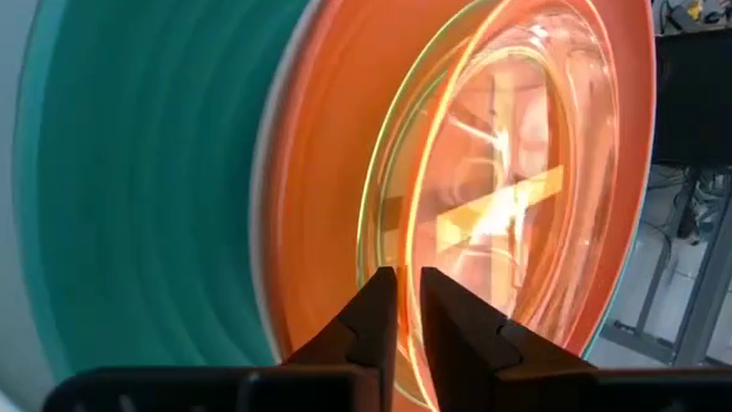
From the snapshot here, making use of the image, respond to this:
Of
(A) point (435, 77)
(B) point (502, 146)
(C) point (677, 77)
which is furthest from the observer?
(C) point (677, 77)

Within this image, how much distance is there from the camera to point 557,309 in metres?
0.20

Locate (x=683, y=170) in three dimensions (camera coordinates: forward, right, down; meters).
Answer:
(2.195, 1.762, -0.199)

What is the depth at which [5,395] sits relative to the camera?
0.335 ft

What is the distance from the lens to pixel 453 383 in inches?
3.09

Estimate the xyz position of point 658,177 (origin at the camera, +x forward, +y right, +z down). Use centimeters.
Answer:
(231.9, 171.0, -16.5)

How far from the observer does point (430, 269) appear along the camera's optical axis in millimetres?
102

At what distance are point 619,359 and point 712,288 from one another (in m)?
0.79

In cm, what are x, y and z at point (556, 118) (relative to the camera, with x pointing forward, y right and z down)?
(18.0, 8.5, -3.9)

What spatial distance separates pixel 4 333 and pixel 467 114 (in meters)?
0.15

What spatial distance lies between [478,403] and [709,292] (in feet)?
8.84

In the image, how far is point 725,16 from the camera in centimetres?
252.2

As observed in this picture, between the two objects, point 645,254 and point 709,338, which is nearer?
point 709,338

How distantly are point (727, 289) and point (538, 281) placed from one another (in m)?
2.59

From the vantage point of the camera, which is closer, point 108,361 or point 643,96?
point 108,361

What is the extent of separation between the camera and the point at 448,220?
0.501 feet

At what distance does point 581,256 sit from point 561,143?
0.204ft

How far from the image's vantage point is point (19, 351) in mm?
101

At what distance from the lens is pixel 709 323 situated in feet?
6.81

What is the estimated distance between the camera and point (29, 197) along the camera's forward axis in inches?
3.57

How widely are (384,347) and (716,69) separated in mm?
2311

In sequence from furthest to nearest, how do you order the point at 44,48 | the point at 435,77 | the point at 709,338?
the point at 709,338 > the point at 435,77 > the point at 44,48
